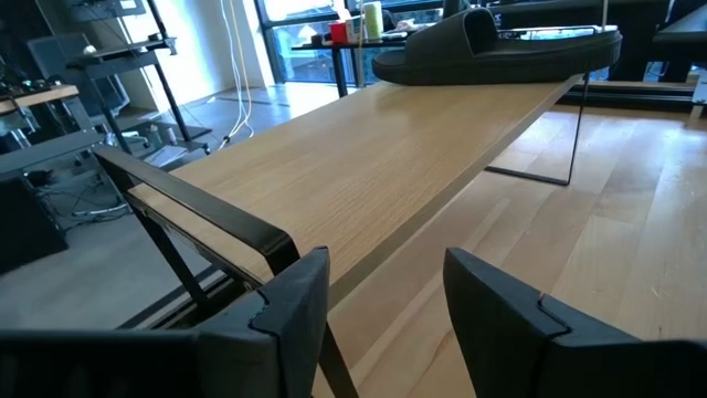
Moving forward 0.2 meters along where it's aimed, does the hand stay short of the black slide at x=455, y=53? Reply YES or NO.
YES
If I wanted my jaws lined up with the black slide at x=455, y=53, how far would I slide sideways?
To line the gripper up with the black slide at x=455, y=53, it needs to move 0.087 meters right.
